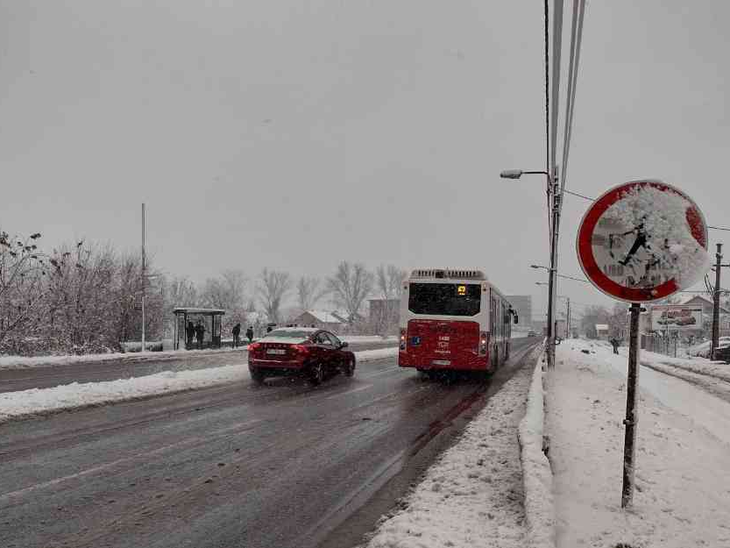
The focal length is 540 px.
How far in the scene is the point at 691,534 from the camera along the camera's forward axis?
4182 millimetres

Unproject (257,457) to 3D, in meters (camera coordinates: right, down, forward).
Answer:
(-1.36, 2.32, 6.85)

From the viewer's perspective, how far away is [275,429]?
864 cm

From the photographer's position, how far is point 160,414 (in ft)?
32.4

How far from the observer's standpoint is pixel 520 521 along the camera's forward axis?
4508 millimetres

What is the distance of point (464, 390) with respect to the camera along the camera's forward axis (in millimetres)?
14626

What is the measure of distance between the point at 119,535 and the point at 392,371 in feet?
54.2

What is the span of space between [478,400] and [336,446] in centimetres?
596

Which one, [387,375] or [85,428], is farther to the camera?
[387,375]

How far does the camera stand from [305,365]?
15.1 meters

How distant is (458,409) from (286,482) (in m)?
6.07

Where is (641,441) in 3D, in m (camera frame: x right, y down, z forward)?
(3.79, 2.29, 7.37)

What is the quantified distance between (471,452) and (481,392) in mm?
7374

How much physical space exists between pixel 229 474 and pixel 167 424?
3.31 m

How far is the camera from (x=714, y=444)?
8.31 m

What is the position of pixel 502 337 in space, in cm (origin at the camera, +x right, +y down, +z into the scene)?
(579, 266, 2269)

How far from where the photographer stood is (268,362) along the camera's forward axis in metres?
15.3

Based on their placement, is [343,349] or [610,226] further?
[343,349]

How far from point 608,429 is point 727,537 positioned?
445 centimetres

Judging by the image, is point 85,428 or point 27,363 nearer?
point 85,428

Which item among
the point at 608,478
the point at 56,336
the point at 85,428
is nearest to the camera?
the point at 608,478

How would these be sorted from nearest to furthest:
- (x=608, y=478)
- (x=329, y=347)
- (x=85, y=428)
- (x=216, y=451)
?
1. (x=608, y=478)
2. (x=216, y=451)
3. (x=85, y=428)
4. (x=329, y=347)

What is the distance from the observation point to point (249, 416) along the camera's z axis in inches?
383
